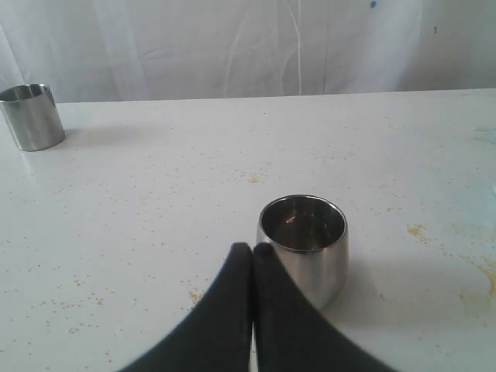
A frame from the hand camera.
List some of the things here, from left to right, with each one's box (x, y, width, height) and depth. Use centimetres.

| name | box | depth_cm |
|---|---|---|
| silver metal cup | [0, 84, 65, 67] | 54.2 |
| silver metal cup | [257, 195, 91, 114] | 33.1 |

